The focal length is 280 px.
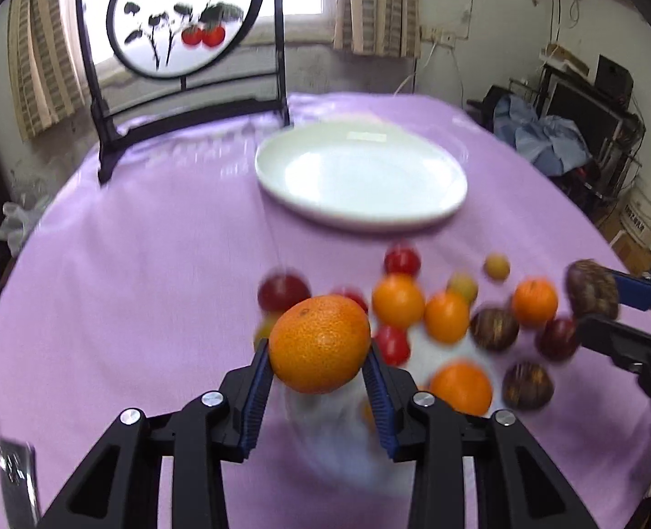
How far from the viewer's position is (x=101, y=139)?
342mm

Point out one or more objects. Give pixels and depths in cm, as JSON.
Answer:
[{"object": "empty white plate", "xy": [362, 179], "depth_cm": 33.1}]

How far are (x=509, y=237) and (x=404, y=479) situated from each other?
0.276 meters

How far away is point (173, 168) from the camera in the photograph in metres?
0.351

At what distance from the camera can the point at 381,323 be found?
0.630 ft

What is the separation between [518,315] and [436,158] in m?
0.245

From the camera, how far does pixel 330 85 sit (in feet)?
3.226

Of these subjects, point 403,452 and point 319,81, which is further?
point 319,81

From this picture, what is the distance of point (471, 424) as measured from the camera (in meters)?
0.068

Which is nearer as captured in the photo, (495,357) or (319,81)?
(495,357)

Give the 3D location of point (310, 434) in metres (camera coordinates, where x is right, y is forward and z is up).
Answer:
(-0.009, 0.149, -0.104)

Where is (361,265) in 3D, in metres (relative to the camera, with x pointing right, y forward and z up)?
(0.032, 0.243, 0.000)

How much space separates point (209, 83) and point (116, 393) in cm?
46.7

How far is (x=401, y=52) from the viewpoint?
781 millimetres

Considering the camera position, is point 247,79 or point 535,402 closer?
point 535,402

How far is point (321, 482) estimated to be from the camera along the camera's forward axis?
12.7cm

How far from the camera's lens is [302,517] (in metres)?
0.111

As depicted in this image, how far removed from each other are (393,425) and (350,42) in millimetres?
1079
